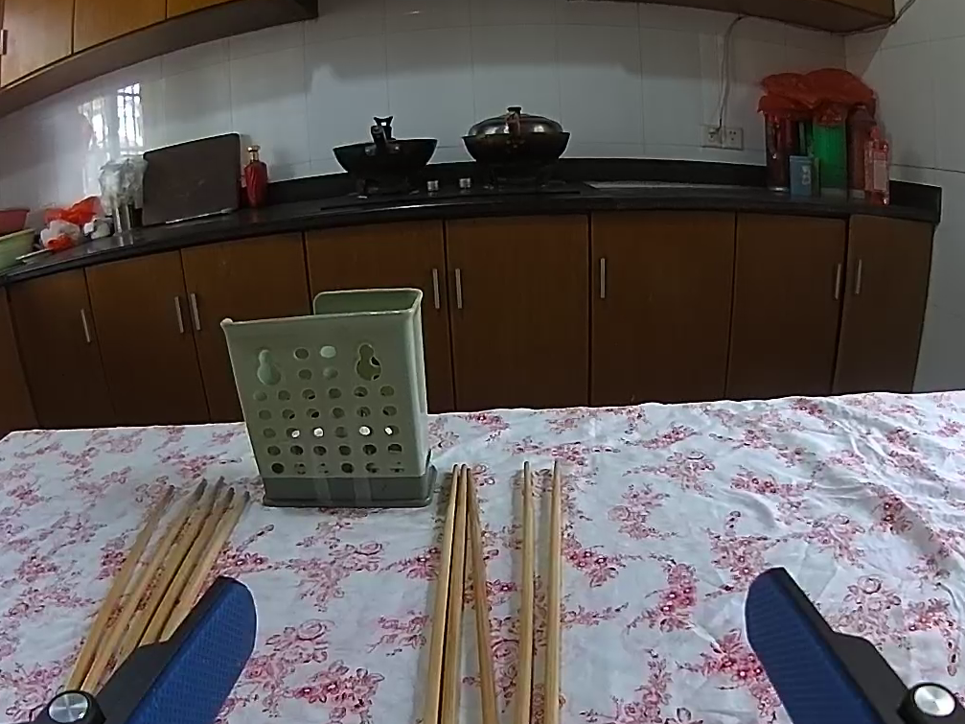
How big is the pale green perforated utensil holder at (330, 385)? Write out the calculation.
Real size ≈ 15.3 cm
Opposite edges: (321, 294), (335, 506)
Size in the image = √((335 - 321)² + (506 - 294)²) = 212 px
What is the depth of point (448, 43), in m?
1.74
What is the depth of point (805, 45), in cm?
172.3
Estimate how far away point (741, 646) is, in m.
0.27
